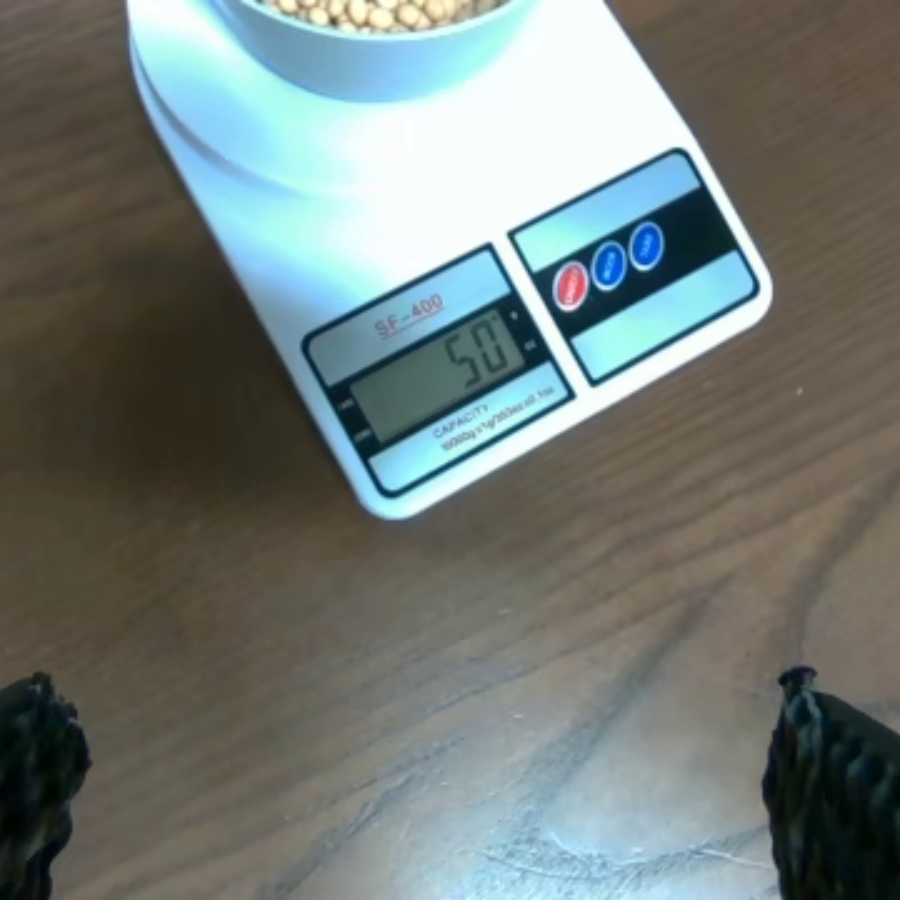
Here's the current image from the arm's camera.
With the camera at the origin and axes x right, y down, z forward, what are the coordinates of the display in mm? [11, -27, 248]
